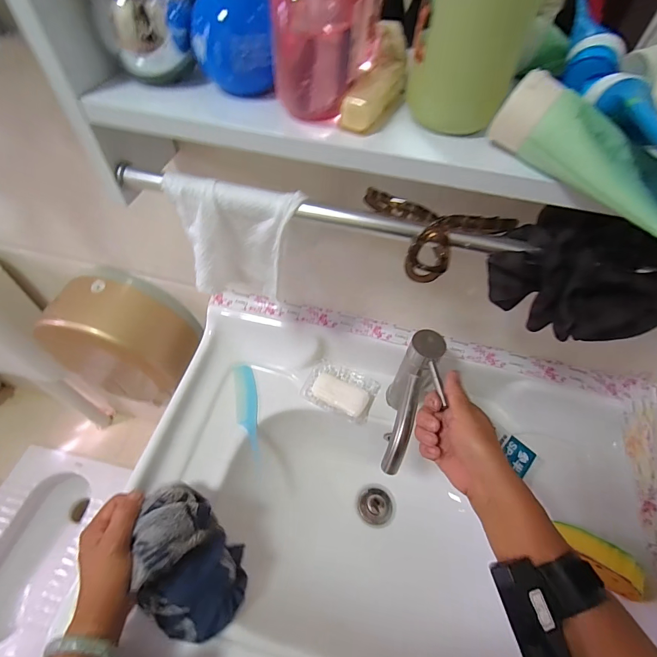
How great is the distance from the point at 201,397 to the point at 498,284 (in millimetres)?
464

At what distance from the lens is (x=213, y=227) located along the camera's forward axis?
1.102 feet

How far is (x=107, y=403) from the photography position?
4.441 ft

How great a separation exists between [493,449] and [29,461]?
1.50 metres

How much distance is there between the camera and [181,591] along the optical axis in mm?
420

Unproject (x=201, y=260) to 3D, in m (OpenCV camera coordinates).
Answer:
(-0.124, -0.067, 0.354)

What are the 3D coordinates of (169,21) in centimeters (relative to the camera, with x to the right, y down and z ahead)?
(-11.6, -22.5, 26.4)

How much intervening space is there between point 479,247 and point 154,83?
0.969 ft

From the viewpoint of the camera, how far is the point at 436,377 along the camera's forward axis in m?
0.44

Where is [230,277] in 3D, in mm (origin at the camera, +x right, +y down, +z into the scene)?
(-108, -56, 395)

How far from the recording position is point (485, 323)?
555 mm

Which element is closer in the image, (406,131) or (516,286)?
(406,131)

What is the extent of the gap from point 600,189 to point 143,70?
0.34 meters

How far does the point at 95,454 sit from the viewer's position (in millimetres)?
1335

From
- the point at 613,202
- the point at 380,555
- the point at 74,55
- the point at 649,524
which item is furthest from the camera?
the point at 380,555

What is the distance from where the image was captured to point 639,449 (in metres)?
0.53

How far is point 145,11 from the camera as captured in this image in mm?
257

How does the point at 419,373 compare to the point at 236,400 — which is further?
the point at 236,400

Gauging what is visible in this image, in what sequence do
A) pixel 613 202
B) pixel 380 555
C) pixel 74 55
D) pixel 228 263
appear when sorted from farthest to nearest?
pixel 380 555 > pixel 228 263 > pixel 74 55 > pixel 613 202

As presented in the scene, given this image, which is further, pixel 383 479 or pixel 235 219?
pixel 383 479

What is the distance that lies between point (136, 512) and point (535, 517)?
40.5 centimetres

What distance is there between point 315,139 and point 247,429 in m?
0.45

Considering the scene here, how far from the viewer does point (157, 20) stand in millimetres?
263
